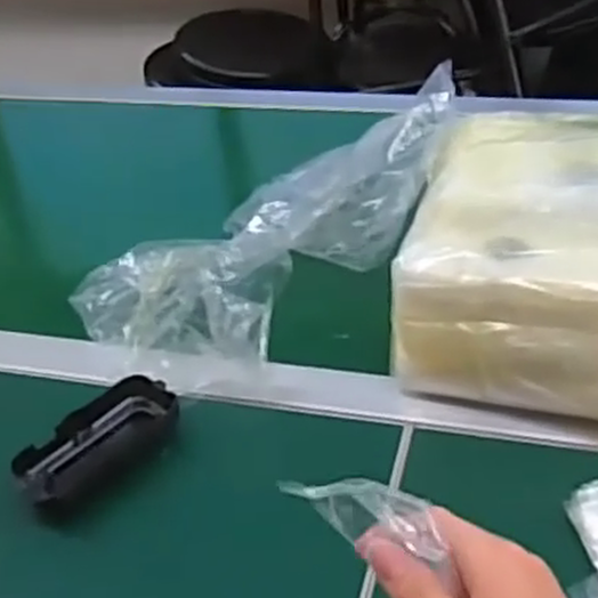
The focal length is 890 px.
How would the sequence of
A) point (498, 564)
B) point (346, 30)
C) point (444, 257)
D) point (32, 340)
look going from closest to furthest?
point (498, 564), point (444, 257), point (32, 340), point (346, 30)

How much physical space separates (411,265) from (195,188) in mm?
1816

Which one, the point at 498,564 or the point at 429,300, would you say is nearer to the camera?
the point at 498,564

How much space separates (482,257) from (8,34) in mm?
2255

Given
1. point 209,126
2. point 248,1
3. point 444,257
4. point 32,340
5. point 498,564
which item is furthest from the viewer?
point 248,1

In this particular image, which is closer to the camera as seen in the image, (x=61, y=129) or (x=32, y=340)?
(x=32, y=340)

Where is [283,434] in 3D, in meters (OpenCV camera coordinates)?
(-0.010, 0.089, 0.600)

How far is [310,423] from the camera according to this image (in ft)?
1.985

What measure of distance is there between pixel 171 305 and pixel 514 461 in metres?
0.305

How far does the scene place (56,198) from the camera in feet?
8.048

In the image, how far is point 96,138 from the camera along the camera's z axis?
2325mm

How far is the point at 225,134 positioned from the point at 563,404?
181.5 cm

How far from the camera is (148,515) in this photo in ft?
1.904

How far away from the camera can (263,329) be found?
648mm

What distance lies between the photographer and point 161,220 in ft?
7.847

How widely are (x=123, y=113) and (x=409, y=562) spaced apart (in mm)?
2070

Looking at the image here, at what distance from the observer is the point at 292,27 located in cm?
172.7

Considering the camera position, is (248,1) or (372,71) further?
(248,1)

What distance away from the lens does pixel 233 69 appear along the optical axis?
1777 mm

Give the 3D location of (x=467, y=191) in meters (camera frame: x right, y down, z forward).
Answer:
(0.117, -0.076, 0.615)

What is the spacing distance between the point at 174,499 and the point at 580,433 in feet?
0.868

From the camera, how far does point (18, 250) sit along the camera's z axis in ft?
8.318

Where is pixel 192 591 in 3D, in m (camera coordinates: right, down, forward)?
(-0.069, 0.190, 0.593)
